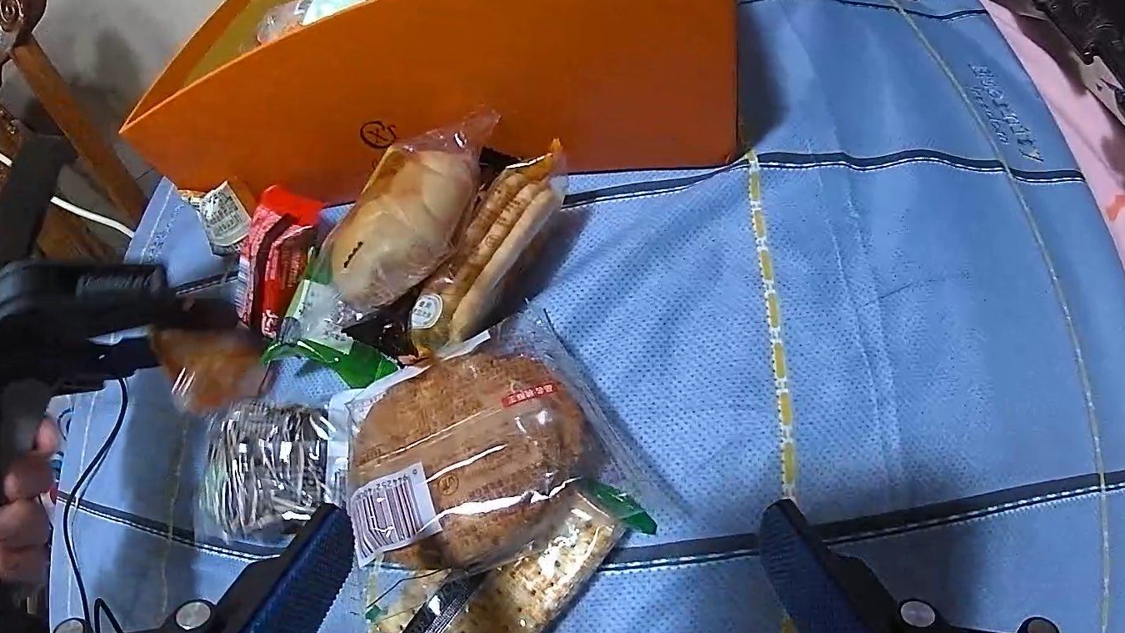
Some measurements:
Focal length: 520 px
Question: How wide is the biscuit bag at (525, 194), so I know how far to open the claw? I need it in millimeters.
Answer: 25 mm

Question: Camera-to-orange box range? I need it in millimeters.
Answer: 164 mm

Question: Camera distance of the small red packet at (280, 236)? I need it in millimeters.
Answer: 226 mm

